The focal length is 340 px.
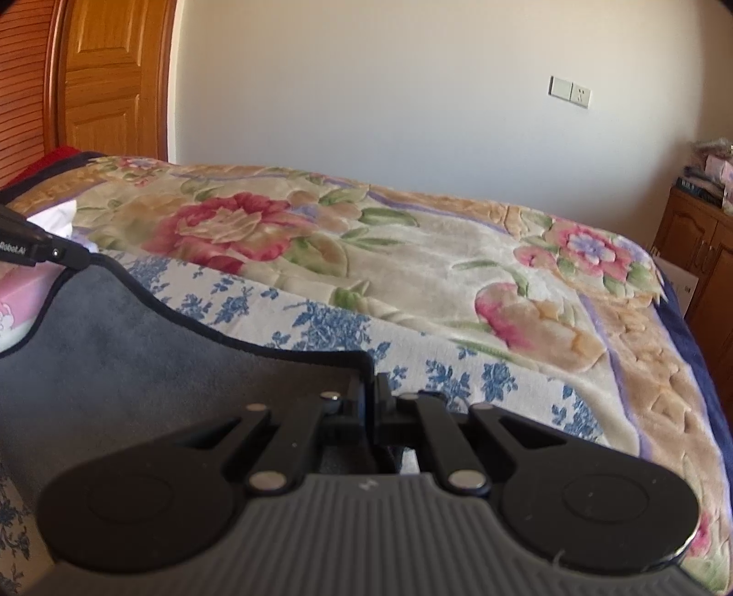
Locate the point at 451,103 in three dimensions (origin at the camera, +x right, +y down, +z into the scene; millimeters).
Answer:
(318, -766, 1135)

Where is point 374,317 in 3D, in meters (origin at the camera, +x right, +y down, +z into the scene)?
(0.004, 0.014, 0.279)

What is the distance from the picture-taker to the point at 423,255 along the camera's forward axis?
44.8 centimetres

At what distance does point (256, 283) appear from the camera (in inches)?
11.87

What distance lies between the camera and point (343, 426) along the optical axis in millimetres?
90

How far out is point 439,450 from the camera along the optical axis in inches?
2.57

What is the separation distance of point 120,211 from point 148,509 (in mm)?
666

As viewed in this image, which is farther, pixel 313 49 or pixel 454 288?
pixel 313 49

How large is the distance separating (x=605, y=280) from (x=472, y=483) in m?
0.56

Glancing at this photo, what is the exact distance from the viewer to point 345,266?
1.341ft

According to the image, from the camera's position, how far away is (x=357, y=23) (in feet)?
3.40

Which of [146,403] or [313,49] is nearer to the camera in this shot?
[146,403]

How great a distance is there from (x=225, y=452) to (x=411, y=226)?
1.648ft

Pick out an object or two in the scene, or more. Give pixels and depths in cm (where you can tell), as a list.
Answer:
- wooden door (106, 83)
- towel (138, 367): 17.3 cm

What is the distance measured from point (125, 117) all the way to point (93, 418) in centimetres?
172.3

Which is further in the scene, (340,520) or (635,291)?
(635,291)

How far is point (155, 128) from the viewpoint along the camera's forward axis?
53.59 inches

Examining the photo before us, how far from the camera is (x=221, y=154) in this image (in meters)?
1.51
